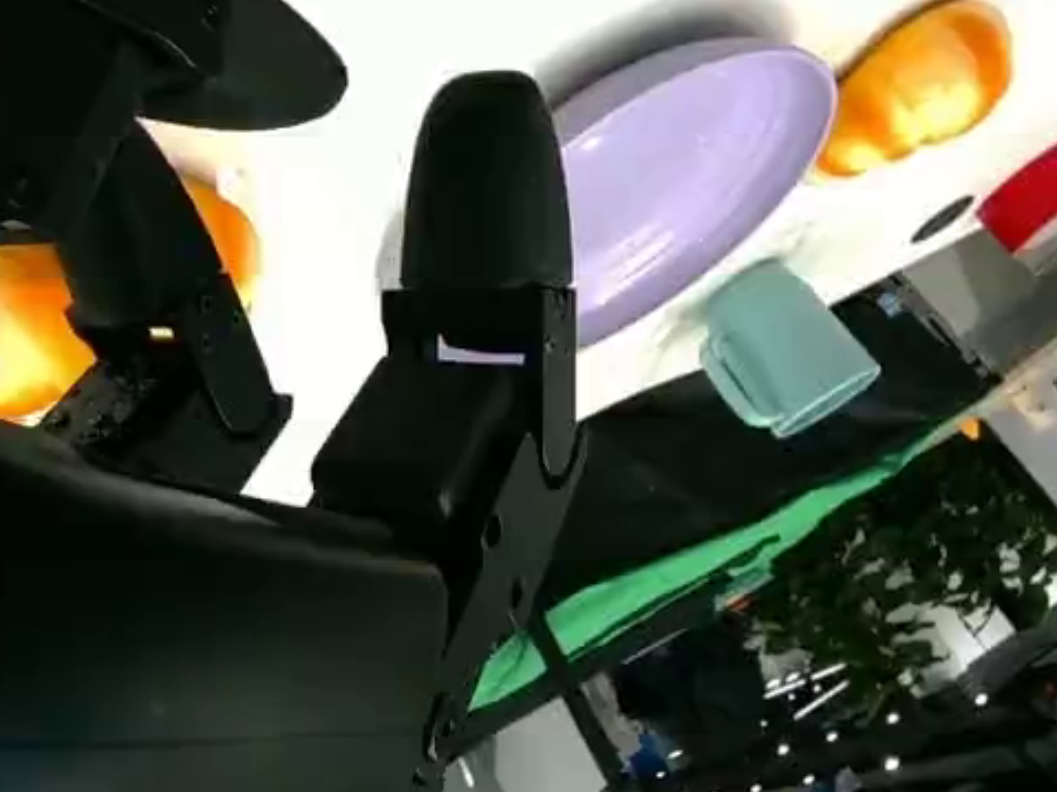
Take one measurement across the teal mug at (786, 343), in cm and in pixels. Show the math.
True size ≈ 8.3 cm
Opposite edges: (724, 397), (826, 309)
Size in pixels = √((826 - 724)² + (397 - 309)²) = 135 px
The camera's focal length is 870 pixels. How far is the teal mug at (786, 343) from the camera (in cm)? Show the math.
Distance = focal length × true size / size in pixels = 870 × 8.3 / 135 = 53.5 cm
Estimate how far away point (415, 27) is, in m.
0.23
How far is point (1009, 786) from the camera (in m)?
5.03
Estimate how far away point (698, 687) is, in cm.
319.9
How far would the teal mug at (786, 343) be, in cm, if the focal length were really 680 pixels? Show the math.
Distance = focal length × true size / size in pixels = 680 × 8.3 / 135 = 41.8 cm
